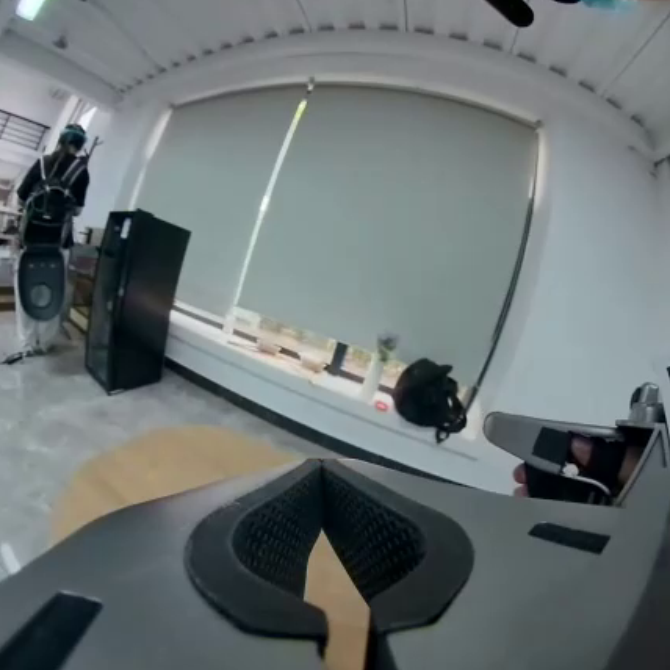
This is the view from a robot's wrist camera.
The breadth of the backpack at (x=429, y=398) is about 33 cm.
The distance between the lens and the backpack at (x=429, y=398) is 112 cm.
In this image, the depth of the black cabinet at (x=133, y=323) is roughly 115 cm.
